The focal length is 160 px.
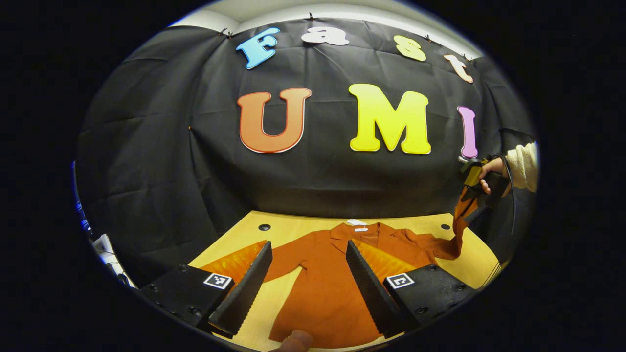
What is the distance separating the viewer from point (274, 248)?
477 mm

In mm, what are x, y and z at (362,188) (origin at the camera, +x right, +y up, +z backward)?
(200, -40, -590)

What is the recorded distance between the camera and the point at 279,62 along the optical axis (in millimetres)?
504

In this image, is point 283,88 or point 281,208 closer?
point 283,88

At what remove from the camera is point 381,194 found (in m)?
0.594

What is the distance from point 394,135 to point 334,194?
1.157 ft

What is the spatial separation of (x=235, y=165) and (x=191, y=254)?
0.624 m

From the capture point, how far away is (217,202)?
71.5 cm

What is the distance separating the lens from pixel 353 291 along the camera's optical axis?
279mm

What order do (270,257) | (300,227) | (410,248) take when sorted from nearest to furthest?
(270,257), (410,248), (300,227)

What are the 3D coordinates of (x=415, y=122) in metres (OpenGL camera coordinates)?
(0.403, 0.253, -0.472)

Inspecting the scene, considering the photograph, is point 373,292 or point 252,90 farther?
point 252,90

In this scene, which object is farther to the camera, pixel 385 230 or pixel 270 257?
pixel 385 230

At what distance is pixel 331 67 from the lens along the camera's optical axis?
0.480 metres

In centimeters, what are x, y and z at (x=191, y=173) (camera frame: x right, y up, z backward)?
(-57.6, 3.6, -59.2)

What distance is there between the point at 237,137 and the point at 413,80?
81.7 centimetres

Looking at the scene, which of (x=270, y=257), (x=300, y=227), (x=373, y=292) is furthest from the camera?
(x=300, y=227)

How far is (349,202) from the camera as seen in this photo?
0.636 m

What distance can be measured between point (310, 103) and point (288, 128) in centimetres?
14.0

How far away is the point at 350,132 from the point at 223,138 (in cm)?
53.4

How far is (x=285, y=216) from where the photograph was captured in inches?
28.75

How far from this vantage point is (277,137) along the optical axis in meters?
0.580

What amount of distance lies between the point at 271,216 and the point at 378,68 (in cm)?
91.6
